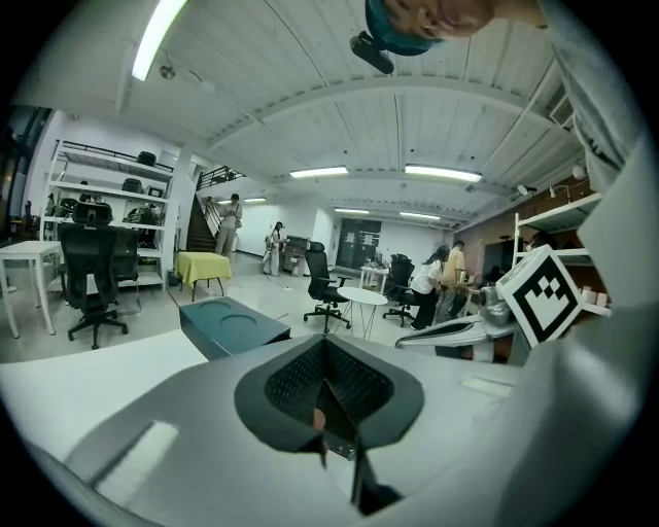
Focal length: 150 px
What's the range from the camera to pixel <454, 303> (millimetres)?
2606mm
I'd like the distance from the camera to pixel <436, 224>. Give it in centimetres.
491.0cm
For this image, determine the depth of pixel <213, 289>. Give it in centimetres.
242.5cm
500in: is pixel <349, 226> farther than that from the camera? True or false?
false
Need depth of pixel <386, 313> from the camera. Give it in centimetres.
263.7cm
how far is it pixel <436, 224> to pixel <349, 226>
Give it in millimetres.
3240mm
